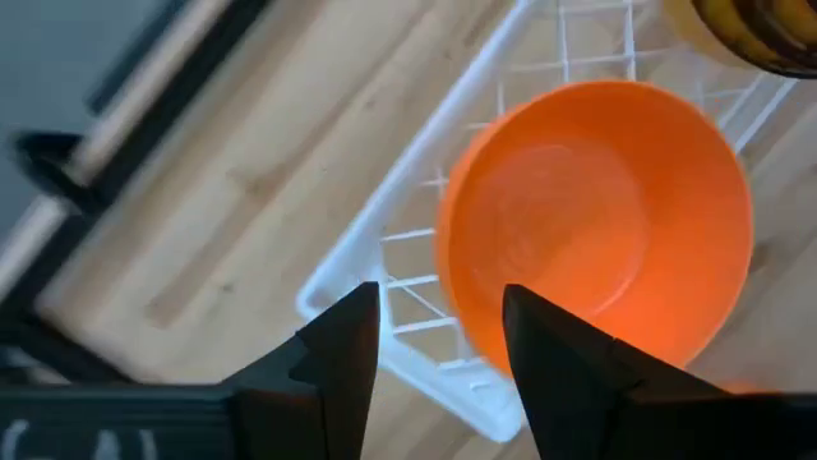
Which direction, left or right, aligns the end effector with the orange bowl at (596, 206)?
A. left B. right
B.
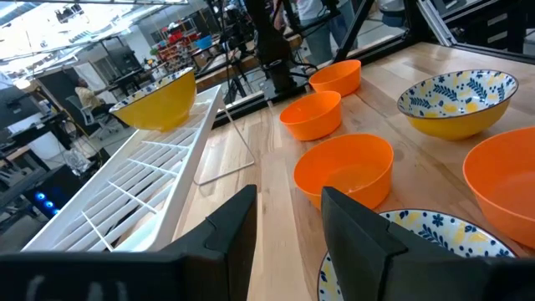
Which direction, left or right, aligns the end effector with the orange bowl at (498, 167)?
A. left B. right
B.
